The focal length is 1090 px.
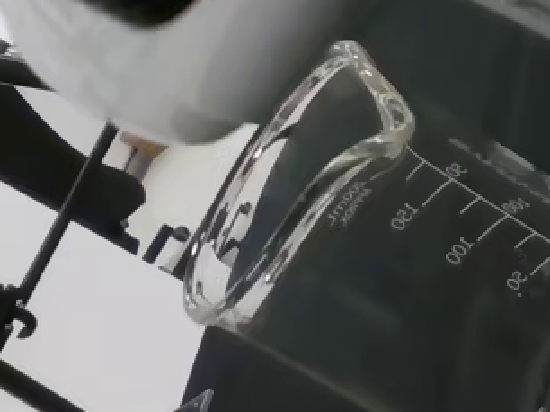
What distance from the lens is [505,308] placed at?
0.273 meters

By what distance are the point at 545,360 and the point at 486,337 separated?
17mm

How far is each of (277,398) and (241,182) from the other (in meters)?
0.208

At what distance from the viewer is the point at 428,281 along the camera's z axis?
26.7 centimetres

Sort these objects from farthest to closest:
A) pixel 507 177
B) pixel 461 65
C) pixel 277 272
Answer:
pixel 461 65, pixel 507 177, pixel 277 272

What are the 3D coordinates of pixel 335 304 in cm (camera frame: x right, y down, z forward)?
(1.3, 2.2, 24.6)

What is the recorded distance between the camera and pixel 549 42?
385 millimetres

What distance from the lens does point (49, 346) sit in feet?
7.380

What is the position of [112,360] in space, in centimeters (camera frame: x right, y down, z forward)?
(-33.5, 31.7, 229.8)

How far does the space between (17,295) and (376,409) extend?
1.755 ft

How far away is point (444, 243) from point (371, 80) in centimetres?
6.2

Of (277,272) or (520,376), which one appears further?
(520,376)

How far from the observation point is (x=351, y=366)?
0.792 ft

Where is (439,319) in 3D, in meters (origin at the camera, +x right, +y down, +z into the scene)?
(0.039, 0.027, 0.264)

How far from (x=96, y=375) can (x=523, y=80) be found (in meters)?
1.958

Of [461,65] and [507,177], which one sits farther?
[461,65]

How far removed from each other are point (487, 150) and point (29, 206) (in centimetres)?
223.4

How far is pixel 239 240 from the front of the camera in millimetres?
226

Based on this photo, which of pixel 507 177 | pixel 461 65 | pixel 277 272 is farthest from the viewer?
pixel 461 65

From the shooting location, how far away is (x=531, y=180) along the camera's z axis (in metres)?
0.248

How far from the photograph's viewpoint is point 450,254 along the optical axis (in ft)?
0.890

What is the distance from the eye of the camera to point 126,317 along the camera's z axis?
2.389 metres
